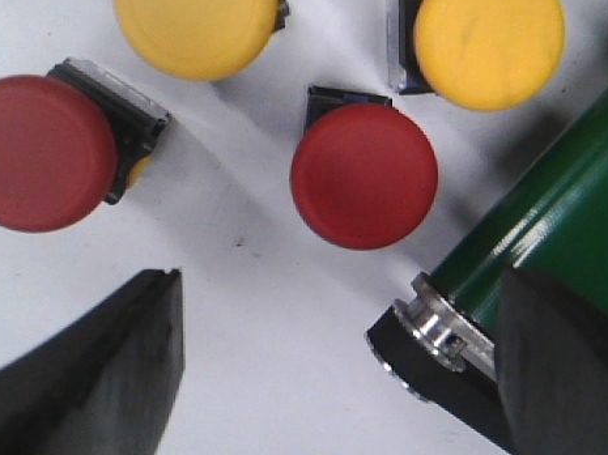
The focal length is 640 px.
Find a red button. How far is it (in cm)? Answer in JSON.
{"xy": [33, 160], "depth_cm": 15.6}
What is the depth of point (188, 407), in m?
0.250
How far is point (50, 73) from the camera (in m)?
0.191
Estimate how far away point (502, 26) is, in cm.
16.2
